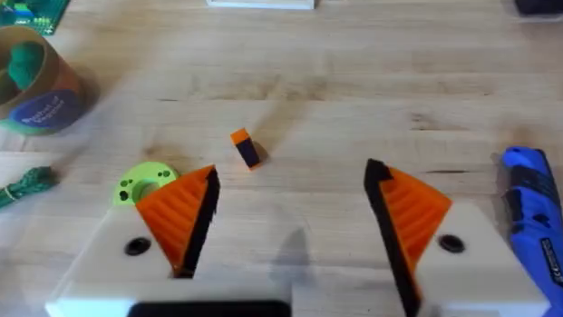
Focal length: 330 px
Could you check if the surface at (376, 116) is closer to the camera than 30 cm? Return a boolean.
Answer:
false
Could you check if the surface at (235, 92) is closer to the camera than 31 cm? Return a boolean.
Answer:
false
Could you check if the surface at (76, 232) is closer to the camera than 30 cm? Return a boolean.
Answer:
false
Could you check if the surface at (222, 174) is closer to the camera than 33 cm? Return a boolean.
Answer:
false
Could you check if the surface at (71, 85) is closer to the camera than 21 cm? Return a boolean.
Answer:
false
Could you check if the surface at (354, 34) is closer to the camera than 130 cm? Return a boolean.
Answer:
true
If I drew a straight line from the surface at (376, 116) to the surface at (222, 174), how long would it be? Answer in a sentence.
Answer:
Taking depth into account, the surface at (376, 116) and the surface at (222, 174) are 23.0 cm apart.
